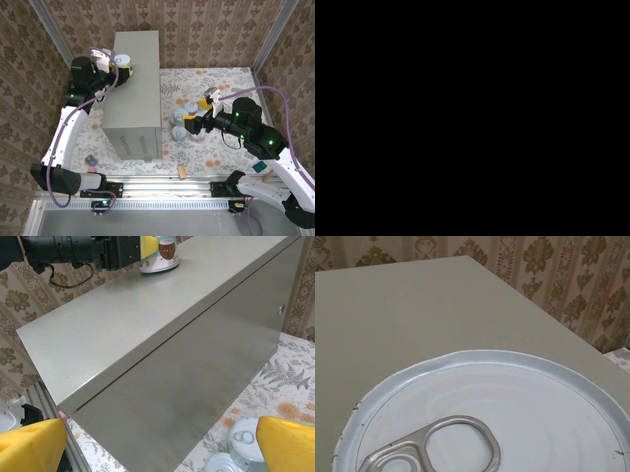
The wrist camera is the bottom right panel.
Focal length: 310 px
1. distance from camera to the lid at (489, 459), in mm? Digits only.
74
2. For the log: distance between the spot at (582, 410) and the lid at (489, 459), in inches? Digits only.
1.2
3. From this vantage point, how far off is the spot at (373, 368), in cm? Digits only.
19.3
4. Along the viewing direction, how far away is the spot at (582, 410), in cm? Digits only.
8.6
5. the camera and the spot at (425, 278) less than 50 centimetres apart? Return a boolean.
True
